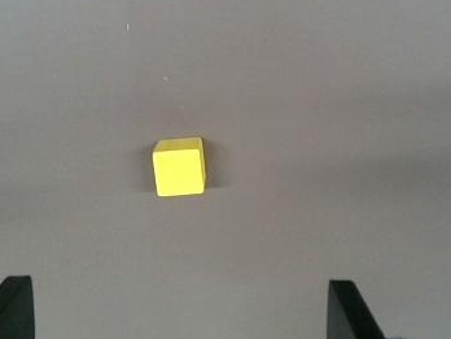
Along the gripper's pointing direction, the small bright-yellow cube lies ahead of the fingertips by 34.8 centimeters.
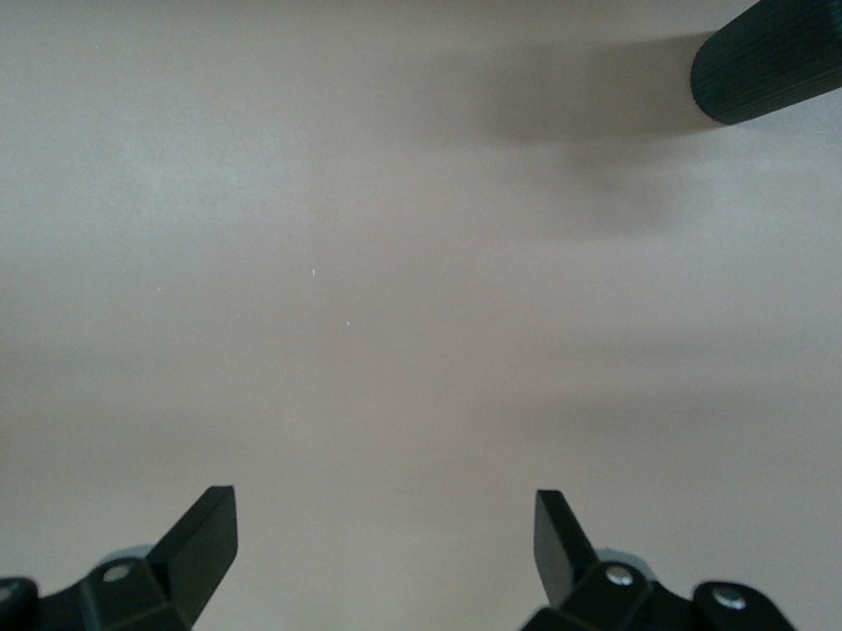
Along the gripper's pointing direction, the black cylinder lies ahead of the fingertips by 24.6 centimeters.
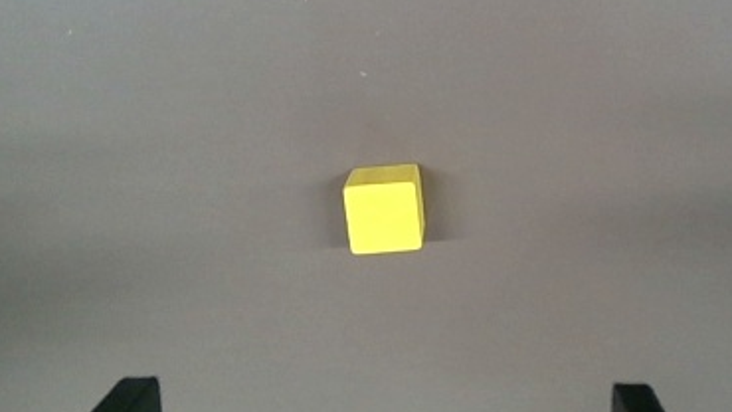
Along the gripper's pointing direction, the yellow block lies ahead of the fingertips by 34.8 centimeters.
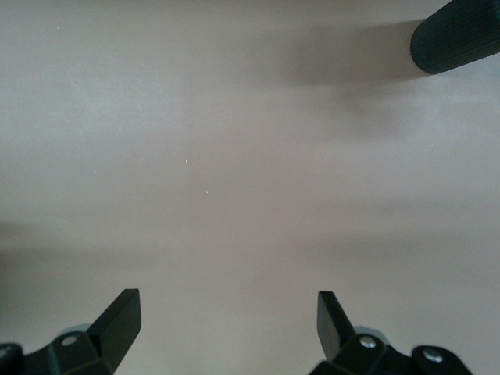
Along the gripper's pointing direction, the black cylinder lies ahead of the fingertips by 24.6 centimeters.
